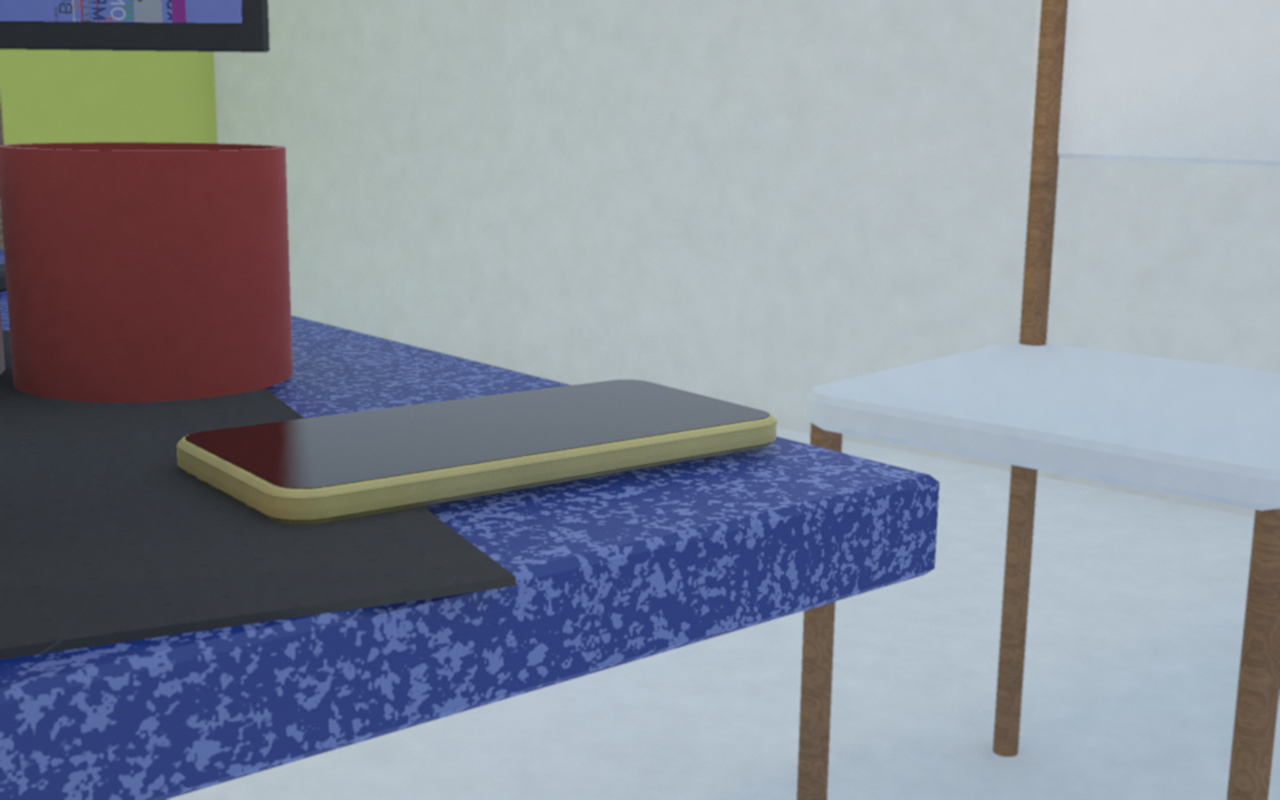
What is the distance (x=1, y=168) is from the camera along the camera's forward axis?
18.38 inches

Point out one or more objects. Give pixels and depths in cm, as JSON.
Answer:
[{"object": "mug", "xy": [146, 269], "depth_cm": 45.5}]

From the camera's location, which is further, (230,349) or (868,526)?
(230,349)

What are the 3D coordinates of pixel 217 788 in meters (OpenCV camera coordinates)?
(-0.438, 0.403, 1.536)

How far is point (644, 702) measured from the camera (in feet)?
5.815

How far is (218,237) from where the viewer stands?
46.5 cm

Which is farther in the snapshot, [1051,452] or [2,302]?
[1051,452]

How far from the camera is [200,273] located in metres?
0.463

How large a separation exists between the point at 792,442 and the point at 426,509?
12.6 cm

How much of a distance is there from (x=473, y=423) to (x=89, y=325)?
14.0cm

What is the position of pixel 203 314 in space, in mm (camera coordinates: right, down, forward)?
(-137, -27, 466)

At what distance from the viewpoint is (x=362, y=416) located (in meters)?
0.407

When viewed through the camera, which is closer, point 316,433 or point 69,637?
point 69,637

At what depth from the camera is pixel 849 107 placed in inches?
120.30

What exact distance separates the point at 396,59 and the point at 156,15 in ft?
11.276

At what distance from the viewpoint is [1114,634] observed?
2.025 m

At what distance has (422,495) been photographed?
347 millimetres

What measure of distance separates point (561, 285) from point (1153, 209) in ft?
4.950
